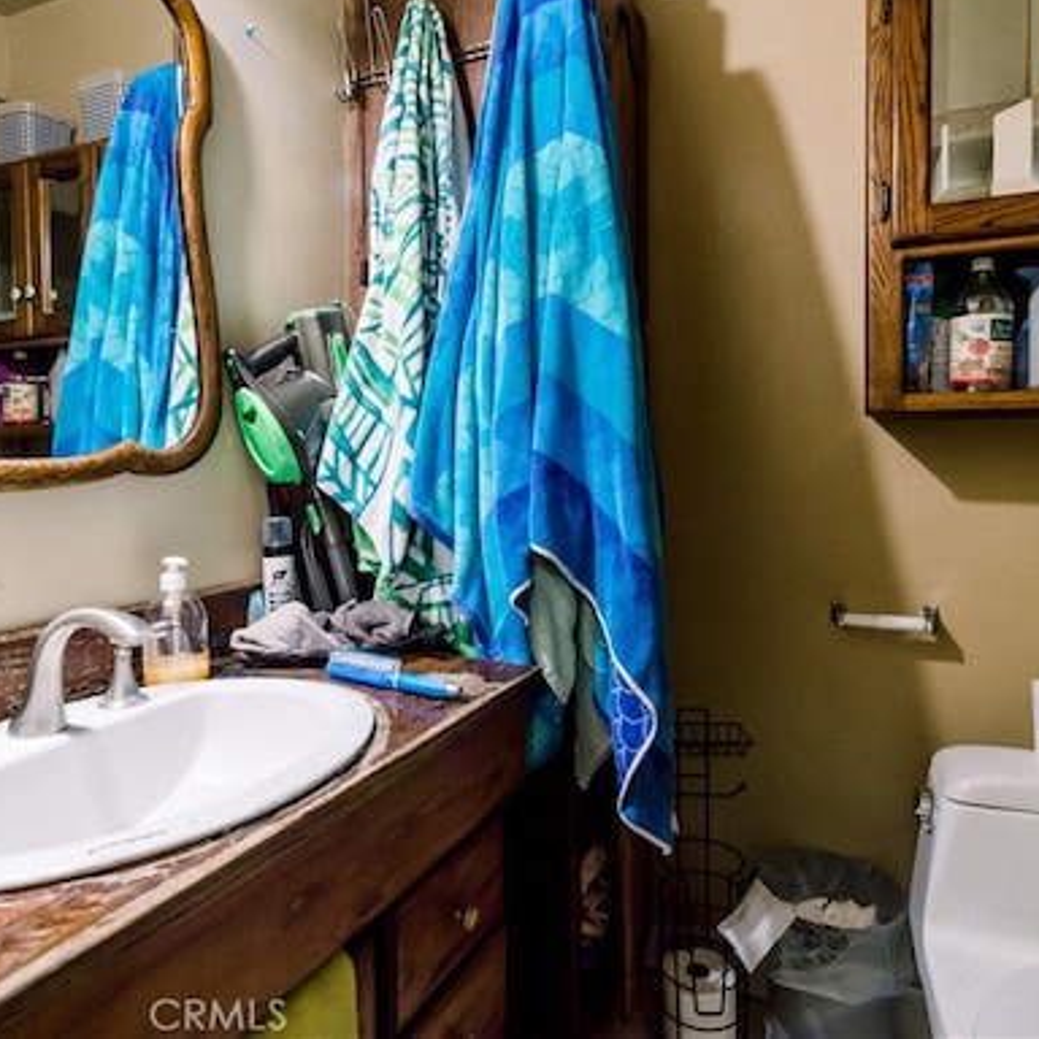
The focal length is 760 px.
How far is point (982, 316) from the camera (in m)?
1.109
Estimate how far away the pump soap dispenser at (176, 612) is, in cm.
86.8
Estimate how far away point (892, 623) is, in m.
1.293
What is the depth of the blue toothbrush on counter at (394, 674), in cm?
86.7
